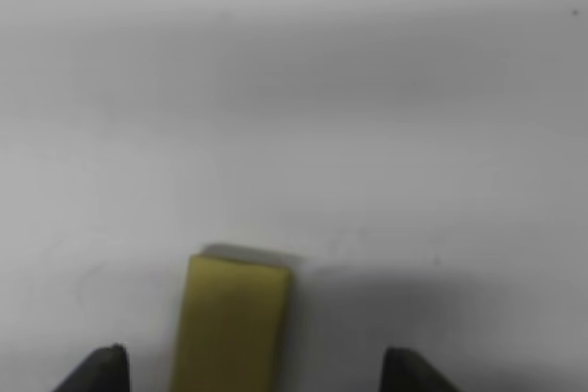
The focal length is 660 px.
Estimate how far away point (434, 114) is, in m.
0.139
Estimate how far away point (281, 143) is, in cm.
14.3
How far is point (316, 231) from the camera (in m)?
0.141
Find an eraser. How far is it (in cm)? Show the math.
Position in the image: (230, 341)
Opposite edges: (177, 327), (282, 345)
Apparent size = √((282 − 177)² + (345 − 327)²) = 107 px
True size ≈ 2.2 cm
Depth = focal length × true size ÷ apparent size = 660 × 2.2 ÷ 107 = 13.6 cm
